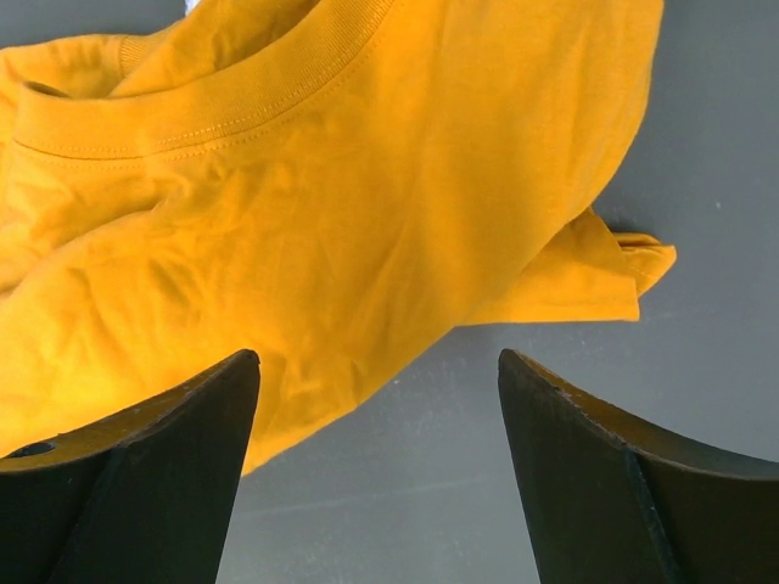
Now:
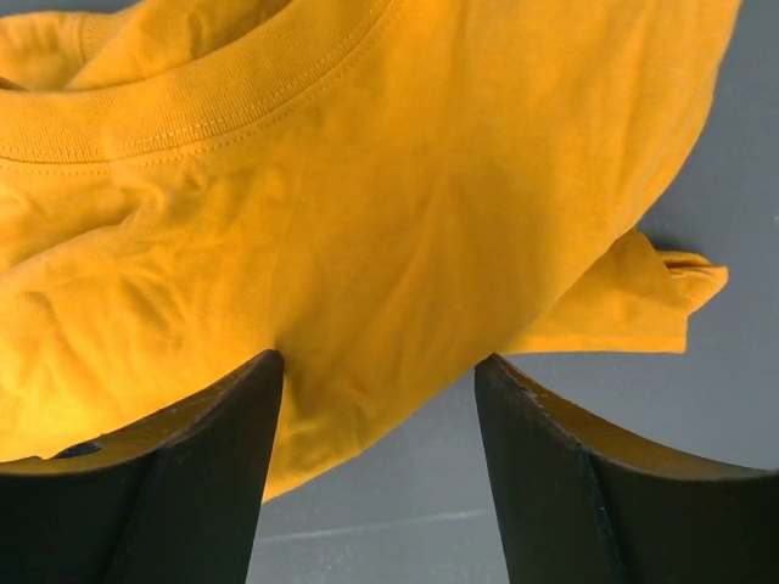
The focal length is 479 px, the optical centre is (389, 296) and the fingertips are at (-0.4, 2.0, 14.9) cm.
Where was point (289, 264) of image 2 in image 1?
[294, 245]
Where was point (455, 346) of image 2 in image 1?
[436, 311]
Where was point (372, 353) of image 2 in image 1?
[366, 319]
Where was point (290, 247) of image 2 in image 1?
[295, 231]
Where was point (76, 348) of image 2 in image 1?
[107, 322]
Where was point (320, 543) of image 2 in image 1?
[320, 513]
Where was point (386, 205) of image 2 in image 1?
[377, 192]
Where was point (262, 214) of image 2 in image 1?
[271, 203]
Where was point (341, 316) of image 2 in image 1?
[339, 289]
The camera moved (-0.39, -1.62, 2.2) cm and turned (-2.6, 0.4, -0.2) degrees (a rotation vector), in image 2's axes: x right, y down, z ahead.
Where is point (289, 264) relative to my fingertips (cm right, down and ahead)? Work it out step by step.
Match in image 1: (294, 245)
Lens distortion: small
With the camera's turn undone = (294, 245) rotated by (2.6, -0.4, 0.2) degrees = (290, 222)
Shift in y = 222 − 264 = -42 px
Pixels from centre = 222 − 296 = -74 px
Depth = (focal length × move down − pixels from centre × move ahead) ÷ shift = (479 × (-1.62) − (-74) × 2.2) ÷ (-42) = (-775.98 − (-162.8)) ÷ (-42) = -613.18 ÷ (-42) = 14.6 cm
Right of the camera = (x − centre x) × depth ÷ focal length = (289 − 389) × 14.6 ÷ 479 = -3.0 cm
Down from the camera = (y − centre y) × depth ÷ focal length = (264 − 296) × 14.6 ÷ 479 = -1.0 cm
From the fingertips = (right, down, depth) − fingertips = (-3.0, -1.0, 14.6) − (-0.4, 2.0, 14.9) = (-2.6, -3.0, -0.3) cm
Between the fingers? no
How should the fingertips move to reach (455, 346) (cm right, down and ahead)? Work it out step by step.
Match in image 1: (436, 311)
Lens distortion: small
With the camera's turn undone = (436, 311) rotated by (2.6, -0.4, 0.2) degrees = (433, 289)
Shift in y = 289 − 346 = -57 px
Pixels from centre = 289 − 296 = -7 px
Depth = (focal length × move down − pixels from centre × move ahead) ÷ shift = (479 × (-1.62) − (-7) × 2.2) ÷ (-57) = (-775.98 − (-15.4)) ÷ (-57) = -760.58 ÷ (-57) = 13.3 cm
Right of the camera = (x − centre x) × depth ÷ focal length = (455 − 389) × 13.3 ÷ 479 = 1.8 cm
Down from the camera = (y − centre y) × depth ÷ focal length = (346 − 296) × 13.3 ÷ 479 = 1.4 cm
From the fingertips = (right, down, depth) − fingertips = (1.8, 1.4, 13.3) − (-0.4, 2.0, 14.9) = (2.2, -0.6, -1.6) cm
Between the fingers? maybe
